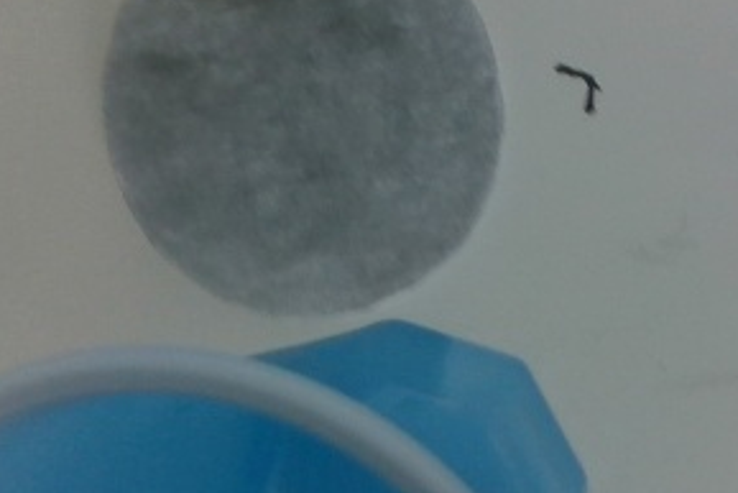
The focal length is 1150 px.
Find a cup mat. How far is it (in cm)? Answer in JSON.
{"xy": [307, 100], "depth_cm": 24.5}
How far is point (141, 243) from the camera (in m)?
0.252
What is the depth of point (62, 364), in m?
0.256
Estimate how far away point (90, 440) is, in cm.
19.7
